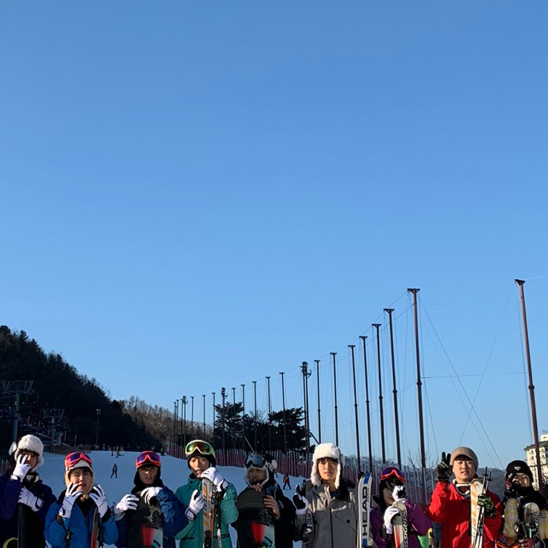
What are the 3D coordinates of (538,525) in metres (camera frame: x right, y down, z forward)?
(1.98, 1.88, 6.85)

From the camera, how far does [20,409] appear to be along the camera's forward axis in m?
77.5

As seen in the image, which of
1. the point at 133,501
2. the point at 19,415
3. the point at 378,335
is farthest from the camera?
the point at 19,415

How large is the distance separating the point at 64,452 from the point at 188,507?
74388 mm

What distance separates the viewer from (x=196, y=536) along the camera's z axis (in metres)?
6.74

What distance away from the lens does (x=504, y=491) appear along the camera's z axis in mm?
7103

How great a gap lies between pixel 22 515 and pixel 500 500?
3.61 m

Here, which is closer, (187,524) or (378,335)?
(187,524)

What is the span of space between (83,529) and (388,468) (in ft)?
7.92

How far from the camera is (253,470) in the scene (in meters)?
7.14

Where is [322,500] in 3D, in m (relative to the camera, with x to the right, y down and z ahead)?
(0.37, 1.77, 6.98)

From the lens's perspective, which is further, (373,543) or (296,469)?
(296,469)

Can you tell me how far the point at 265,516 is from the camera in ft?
22.1

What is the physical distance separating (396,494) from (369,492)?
35cm

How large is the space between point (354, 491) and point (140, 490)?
1.71 metres

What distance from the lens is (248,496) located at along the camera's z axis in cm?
680

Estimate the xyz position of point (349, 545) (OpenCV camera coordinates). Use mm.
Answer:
(560, 2048, 6769)

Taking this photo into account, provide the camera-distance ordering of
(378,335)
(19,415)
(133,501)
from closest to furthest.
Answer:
(133,501) < (378,335) < (19,415)

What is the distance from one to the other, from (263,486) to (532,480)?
2.13 metres

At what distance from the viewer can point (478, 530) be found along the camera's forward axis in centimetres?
683

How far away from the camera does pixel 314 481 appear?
7132 millimetres

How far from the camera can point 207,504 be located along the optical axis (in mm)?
6675

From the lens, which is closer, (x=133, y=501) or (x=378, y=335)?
(x=133, y=501)
